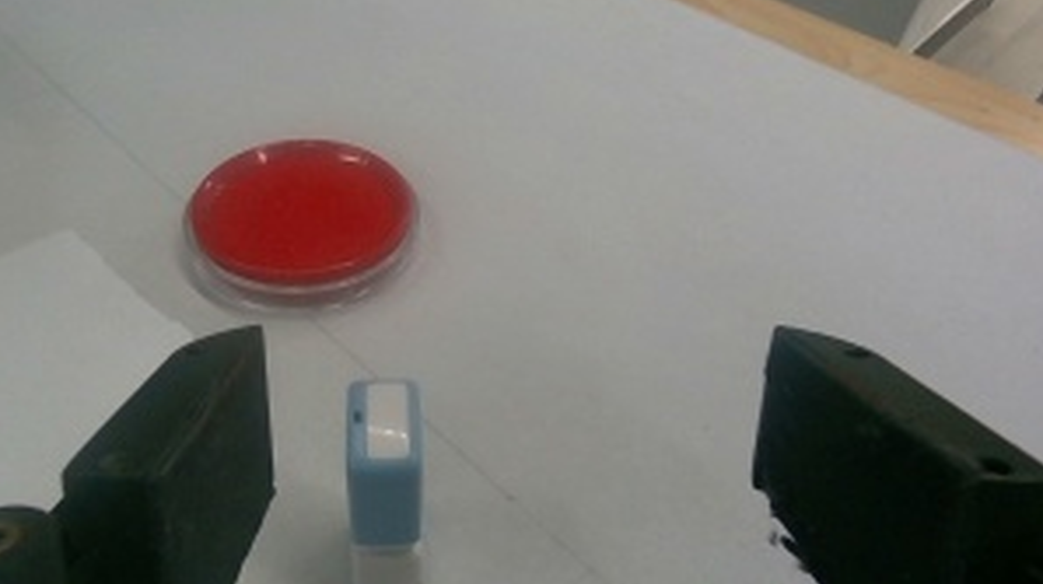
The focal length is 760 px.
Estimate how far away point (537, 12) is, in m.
0.40
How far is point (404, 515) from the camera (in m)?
0.15
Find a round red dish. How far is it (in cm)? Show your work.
Position in the image: (306, 222)
Edges: (187, 222), (414, 222)
Size in pixels = 414 − 187 = 227 px
Physical size ≈ 7.6 cm
Distance from the camera = focal length × physical size / size in pixels = 760 × 7.6 / 227 = 25.4 cm
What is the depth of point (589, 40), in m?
0.39
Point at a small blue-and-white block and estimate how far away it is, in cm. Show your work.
Position in the image: (383, 487)
Edges: (348, 491), (421, 491)
Size in pixels = 421 − 348 = 73 px
Physical size ≈ 1.4 cm
Distance from the camera = focal length × physical size / size in pixels = 760 × 1.4 / 73 = 14.6 cm
